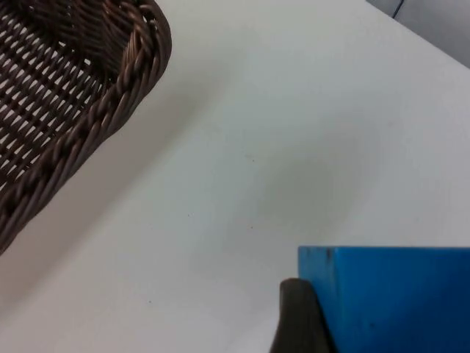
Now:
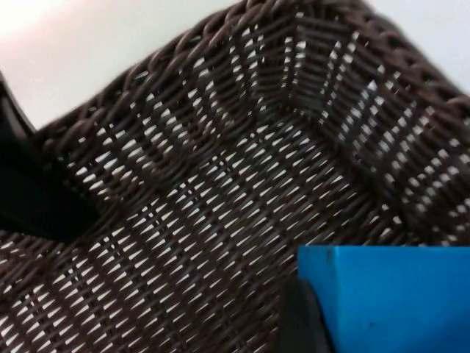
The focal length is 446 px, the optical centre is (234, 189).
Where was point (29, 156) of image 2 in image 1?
out of view
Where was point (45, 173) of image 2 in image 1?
out of view
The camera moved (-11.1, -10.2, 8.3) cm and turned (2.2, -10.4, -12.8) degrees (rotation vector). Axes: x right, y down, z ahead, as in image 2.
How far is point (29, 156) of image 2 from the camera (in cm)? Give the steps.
Match in image 1: out of view, so can't triangulate
Estimated depth ≈ 17.8 cm
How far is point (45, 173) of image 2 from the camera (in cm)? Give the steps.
Match in image 1: out of view, so can't triangulate
Estimated depth ≈ 18.8 cm
